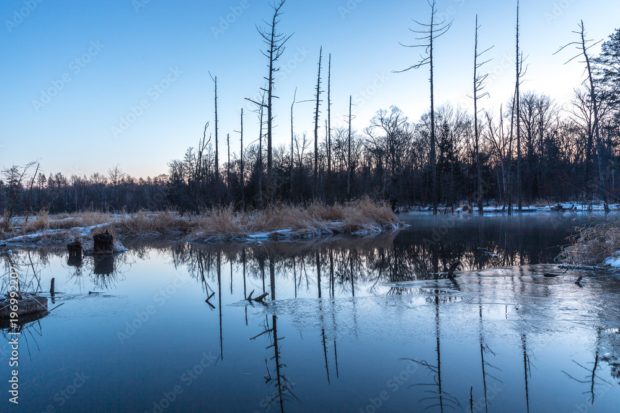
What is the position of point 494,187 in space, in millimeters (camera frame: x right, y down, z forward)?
(23193, -2417, 42844)

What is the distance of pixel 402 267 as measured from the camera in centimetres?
639

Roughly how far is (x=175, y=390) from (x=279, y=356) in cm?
76

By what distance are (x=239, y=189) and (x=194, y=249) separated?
24.6 m

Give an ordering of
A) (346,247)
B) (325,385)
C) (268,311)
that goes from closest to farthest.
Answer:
(325,385) → (268,311) → (346,247)

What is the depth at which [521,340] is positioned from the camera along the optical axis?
2695 mm

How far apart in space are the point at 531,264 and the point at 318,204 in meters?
10.7

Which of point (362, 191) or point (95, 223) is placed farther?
point (362, 191)

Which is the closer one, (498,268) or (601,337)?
(601,337)

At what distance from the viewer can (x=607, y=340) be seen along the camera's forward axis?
2.63m

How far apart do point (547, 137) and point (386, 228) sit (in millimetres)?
32646

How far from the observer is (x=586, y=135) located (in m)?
29.8

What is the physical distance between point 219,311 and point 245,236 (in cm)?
907

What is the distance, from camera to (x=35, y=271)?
20.4 feet

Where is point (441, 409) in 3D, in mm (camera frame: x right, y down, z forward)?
(722, 1120, 1877)

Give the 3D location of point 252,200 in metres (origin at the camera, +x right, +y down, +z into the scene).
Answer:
(-5.31, -0.57, 31.20)

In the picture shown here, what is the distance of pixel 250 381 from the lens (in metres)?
2.24

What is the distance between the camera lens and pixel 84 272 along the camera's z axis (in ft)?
22.4

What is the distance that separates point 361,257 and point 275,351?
17.2 feet

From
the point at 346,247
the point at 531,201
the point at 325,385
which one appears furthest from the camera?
the point at 531,201

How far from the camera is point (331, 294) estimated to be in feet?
15.0

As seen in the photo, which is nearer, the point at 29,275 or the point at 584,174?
the point at 29,275

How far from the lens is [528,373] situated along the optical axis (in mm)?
2211
